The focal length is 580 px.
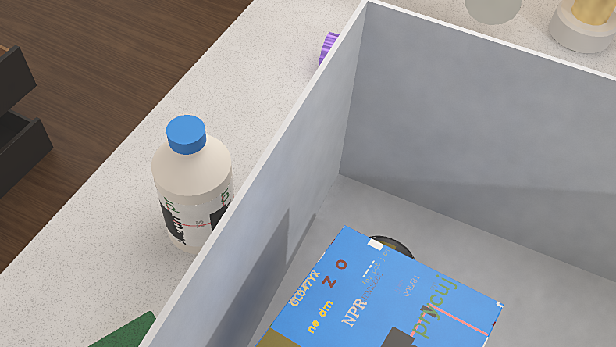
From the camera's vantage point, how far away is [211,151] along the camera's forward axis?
0.467 metres

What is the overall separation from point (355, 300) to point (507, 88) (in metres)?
0.200

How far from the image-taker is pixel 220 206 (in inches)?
19.54

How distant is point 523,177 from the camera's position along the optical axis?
0.498 meters

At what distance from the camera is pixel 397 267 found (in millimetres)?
388

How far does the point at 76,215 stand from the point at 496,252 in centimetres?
41.0

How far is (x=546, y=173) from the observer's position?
1.586ft

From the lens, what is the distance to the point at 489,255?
558 millimetres

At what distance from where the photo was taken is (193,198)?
0.469 meters

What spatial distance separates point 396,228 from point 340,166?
3.36 inches

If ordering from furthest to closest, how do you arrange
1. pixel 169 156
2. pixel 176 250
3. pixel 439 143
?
pixel 176 250
pixel 439 143
pixel 169 156

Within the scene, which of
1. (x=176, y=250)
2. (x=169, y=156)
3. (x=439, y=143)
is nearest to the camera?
(x=169, y=156)

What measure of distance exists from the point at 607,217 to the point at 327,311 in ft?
0.906

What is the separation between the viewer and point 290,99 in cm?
66.9

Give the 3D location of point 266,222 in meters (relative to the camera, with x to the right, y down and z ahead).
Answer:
(-0.028, 0.033, 0.392)

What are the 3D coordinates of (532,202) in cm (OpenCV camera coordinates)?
(20.1, 2.6, 51.6)

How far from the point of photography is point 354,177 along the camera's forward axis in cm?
59.9

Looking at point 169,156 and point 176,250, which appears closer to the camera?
point 169,156

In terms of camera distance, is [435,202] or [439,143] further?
[435,202]

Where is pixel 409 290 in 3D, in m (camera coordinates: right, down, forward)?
(0.066, 0.076, 0.377)

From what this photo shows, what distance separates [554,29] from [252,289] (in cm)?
55.7

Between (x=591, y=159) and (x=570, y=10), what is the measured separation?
0.369 meters

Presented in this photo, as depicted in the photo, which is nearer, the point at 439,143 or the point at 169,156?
the point at 169,156
